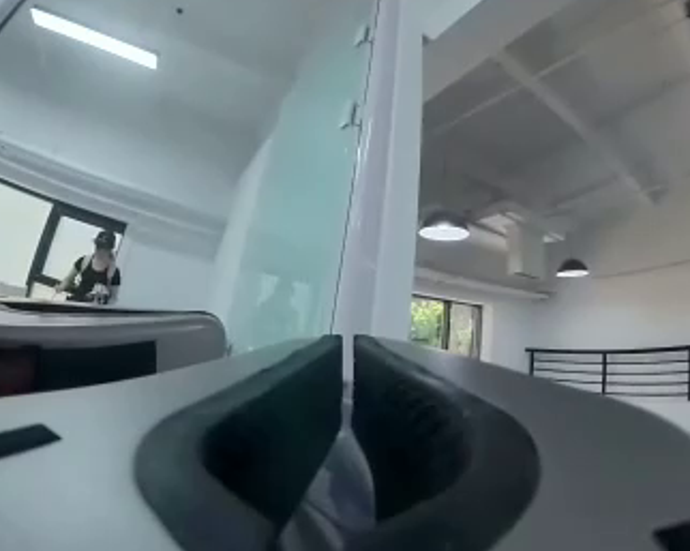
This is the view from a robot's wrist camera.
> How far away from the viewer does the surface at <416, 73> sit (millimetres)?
Around 801 mm
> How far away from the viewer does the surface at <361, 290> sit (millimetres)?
Around 682 mm
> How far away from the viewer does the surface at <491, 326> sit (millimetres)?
Around 5360 mm
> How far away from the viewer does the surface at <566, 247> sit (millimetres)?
Around 4981 mm
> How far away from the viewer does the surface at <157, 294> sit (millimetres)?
Around 3138 mm
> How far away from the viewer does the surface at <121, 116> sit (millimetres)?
Around 2630 mm
